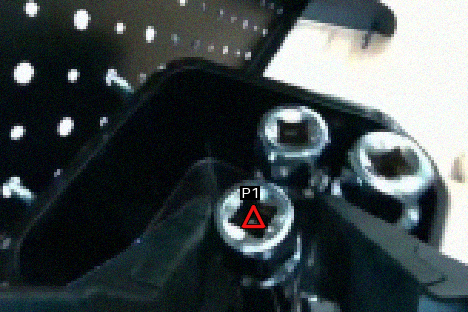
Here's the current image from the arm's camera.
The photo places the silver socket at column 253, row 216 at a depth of 0.10 m.
